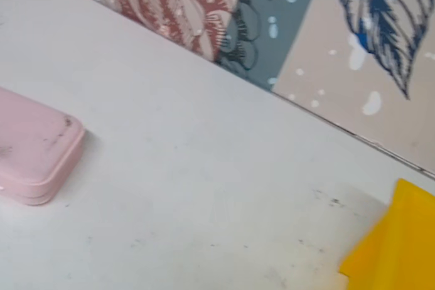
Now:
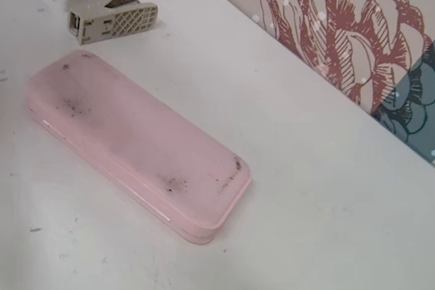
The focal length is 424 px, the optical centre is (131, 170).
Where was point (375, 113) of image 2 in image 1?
[216, 59]
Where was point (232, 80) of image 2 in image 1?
[71, 53]
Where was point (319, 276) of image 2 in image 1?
[164, 207]
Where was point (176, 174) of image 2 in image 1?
[1, 143]
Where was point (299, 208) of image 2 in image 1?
[142, 152]
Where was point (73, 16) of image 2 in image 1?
out of view
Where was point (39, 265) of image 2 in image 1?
out of view
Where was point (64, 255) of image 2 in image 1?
out of view
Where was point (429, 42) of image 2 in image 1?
out of view
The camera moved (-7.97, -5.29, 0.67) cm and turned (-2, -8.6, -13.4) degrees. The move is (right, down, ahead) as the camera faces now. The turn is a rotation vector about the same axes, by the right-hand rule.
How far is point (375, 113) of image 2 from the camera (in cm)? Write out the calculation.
In image 1: (216, 59)
Lens distortion: small, but non-square pixels can throw off triangulation
Estimated depth ≈ 54.8 cm
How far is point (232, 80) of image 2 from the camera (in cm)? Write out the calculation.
In image 1: (71, 53)
Lens distortion: small, but non-square pixels can throw off triangulation
Estimated depth ≈ 48.9 cm
